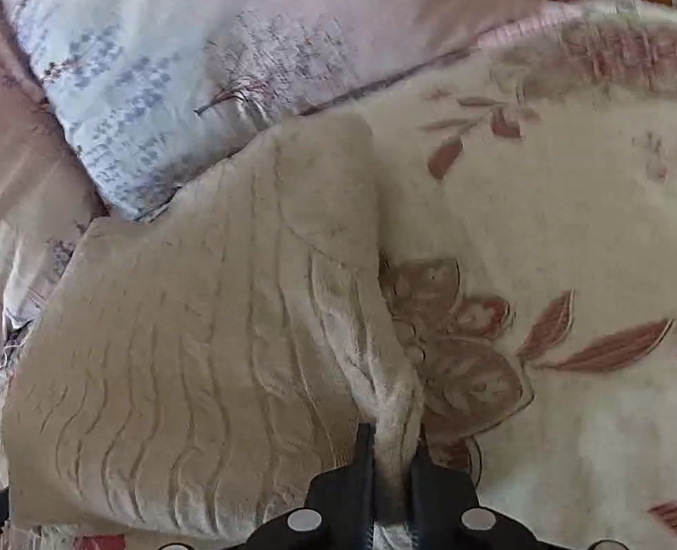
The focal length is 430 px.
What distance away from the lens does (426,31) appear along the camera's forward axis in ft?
0.955

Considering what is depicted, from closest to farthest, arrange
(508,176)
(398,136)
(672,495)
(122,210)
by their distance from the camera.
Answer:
(672,495) < (508,176) < (398,136) < (122,210)

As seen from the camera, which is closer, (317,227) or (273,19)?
(317,227)

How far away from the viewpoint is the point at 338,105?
0.339 meters

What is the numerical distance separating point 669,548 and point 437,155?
0.699 feet

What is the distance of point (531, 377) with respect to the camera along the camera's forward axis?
124mm

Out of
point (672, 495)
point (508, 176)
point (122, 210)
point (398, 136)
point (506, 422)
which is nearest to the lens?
point (672, 495)

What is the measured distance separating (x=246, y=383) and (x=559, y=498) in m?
0.108

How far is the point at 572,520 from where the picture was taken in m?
0.090

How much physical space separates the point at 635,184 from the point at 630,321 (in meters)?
0.076

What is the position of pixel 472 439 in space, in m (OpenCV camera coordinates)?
(0.041, 0.050, 0.120)

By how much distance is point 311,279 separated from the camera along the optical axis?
0.153 metres

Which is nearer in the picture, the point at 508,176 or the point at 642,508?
the point at 642,508

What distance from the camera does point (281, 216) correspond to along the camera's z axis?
18.2 centimetres

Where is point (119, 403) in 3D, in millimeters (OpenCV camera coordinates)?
(-91, 49, 153)

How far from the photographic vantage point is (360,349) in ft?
0.427

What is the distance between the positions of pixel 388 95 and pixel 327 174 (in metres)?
0.154

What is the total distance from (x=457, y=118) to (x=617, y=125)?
0.321 feet

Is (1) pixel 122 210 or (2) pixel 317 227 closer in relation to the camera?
(2) pixel 317 227

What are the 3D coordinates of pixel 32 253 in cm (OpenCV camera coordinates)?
(-30.8, -3.3, 34.7)

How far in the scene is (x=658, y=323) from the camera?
0.372 ft

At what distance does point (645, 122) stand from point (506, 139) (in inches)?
3.20

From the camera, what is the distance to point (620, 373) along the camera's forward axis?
0.110m
